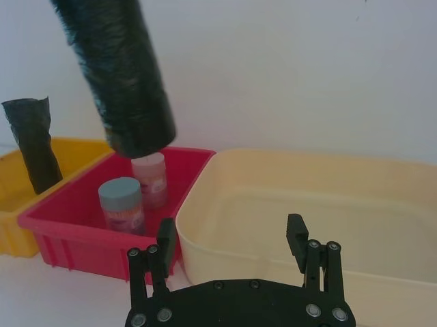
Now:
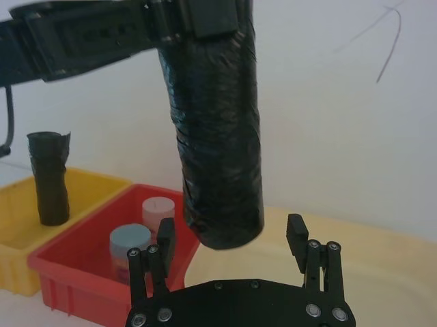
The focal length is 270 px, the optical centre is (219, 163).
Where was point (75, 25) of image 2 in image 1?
moved
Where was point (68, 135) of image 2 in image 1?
[46, 99]
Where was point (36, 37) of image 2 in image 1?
moved
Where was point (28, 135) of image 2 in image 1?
[3, 103]
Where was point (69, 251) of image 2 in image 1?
[62, 211]
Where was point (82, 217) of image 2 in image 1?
[71, 178]
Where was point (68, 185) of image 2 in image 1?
[58, 155]
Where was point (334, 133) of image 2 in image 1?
[321, 65]
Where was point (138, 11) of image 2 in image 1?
moved
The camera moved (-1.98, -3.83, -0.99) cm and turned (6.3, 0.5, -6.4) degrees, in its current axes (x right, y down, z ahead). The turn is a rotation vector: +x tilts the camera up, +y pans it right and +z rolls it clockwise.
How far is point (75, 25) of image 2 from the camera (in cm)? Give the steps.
In image 1: it moved, so can't triangulate
Depth ≈ 10.9 cm
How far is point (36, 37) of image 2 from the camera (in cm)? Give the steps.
In image 1: it moved, so can't triangulate
Depth ≈ 10.8 cm
